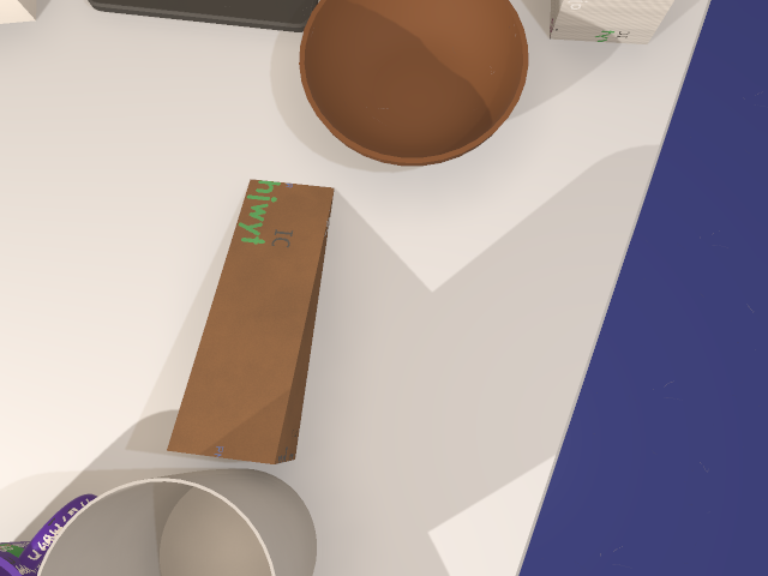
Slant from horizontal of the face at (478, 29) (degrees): 50 deg
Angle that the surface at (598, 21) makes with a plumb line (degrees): 0 deg
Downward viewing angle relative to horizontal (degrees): 78 deg
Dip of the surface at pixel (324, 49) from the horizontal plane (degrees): 59 deg
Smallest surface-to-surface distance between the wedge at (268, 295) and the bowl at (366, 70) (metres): 0.03 metres
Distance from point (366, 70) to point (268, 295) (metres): 0.16 metres
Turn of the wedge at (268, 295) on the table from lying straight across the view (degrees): 83 deg
